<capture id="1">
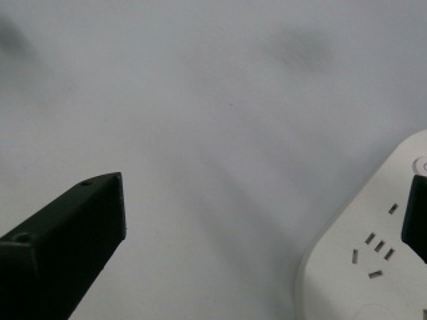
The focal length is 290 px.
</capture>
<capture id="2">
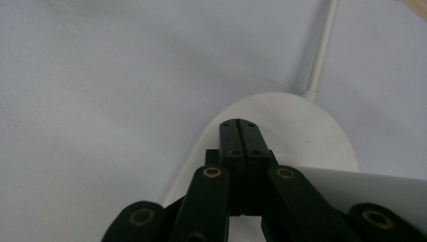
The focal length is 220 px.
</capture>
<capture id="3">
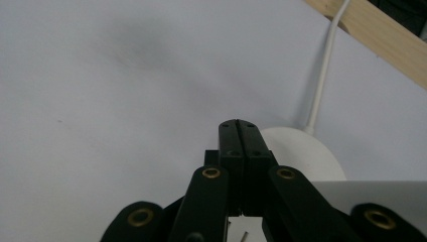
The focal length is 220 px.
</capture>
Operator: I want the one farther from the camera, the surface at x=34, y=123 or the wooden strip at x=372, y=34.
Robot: wooden strip at x=372, y=34
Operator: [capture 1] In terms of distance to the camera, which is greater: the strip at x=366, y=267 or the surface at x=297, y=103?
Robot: surface at x=297, y=103
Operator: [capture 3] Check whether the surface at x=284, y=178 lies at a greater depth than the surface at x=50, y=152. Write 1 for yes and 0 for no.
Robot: 0
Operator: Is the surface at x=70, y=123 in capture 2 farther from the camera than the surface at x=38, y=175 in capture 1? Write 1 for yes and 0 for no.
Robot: 0
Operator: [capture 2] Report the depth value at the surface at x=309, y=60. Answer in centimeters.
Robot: 16.4
